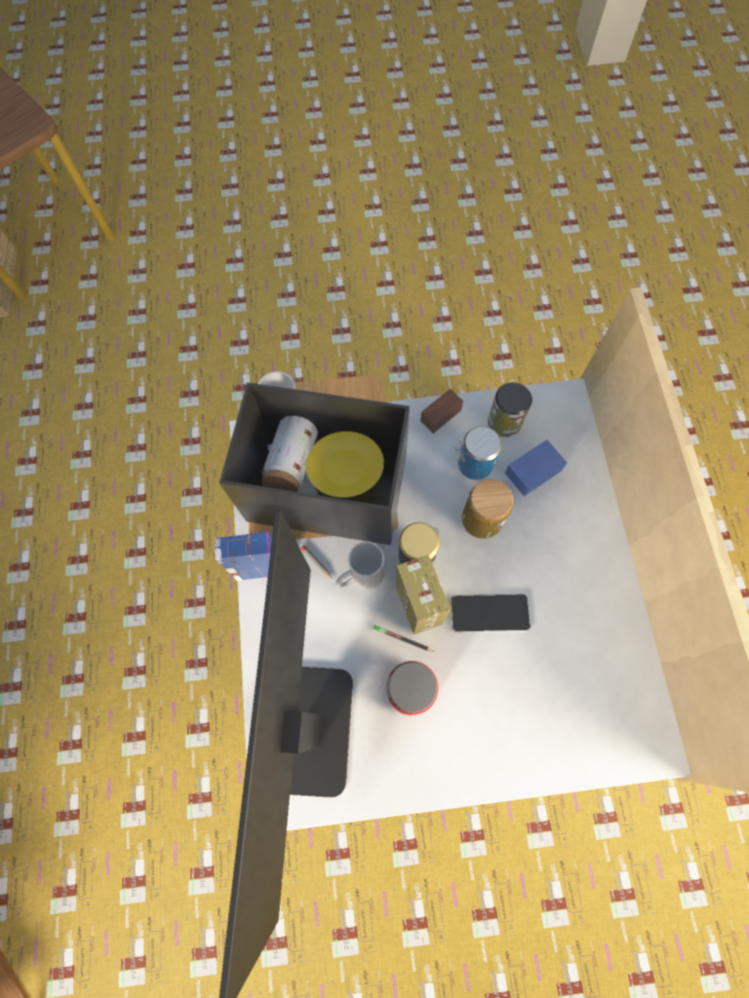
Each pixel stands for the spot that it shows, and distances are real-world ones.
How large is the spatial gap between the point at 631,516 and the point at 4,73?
2.259 metres

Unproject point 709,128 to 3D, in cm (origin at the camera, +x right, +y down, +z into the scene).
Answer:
(129.9, -143.9, 242.0)

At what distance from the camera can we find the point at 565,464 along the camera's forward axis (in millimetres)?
1259

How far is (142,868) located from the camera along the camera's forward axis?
1604 mm

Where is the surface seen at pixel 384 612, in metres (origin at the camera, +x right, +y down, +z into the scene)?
(0.020, 0.220, 1.210)

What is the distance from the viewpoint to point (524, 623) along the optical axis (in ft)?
3.902

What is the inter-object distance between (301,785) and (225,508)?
3.326 ft

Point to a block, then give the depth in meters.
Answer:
[441, 410], 1.304 meters

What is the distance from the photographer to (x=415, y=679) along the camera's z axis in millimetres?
1051

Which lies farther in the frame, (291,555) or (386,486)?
(386,486)

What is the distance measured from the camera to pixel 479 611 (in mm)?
1198

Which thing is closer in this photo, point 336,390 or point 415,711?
point 415,711

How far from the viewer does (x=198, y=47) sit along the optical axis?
262.9 centimetres

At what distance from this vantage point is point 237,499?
114.1 centimetres

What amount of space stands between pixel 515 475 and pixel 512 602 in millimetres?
255

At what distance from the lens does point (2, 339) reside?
2.156m

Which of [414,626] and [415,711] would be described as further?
[414,626]

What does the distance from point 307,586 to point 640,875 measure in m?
1.230

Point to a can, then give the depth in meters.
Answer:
[509,408], 1.230 meters
